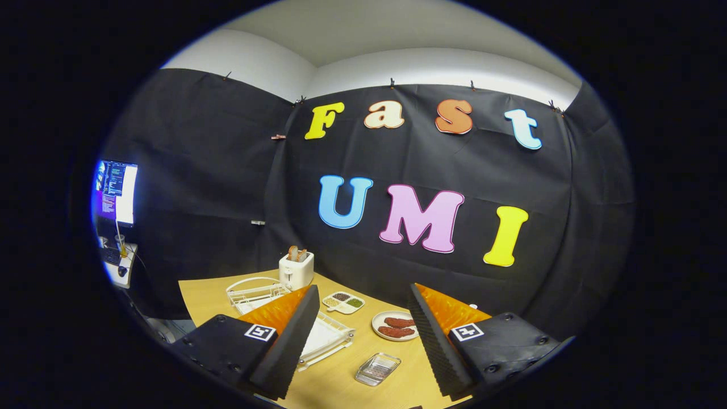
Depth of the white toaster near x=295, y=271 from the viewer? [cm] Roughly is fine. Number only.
70

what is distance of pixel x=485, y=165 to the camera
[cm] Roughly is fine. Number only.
70

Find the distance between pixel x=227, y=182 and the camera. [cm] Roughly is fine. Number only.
94

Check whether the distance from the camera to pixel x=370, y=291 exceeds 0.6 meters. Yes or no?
yes

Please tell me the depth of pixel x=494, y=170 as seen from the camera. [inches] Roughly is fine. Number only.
27

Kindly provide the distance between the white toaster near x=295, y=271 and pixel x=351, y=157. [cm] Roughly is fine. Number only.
71

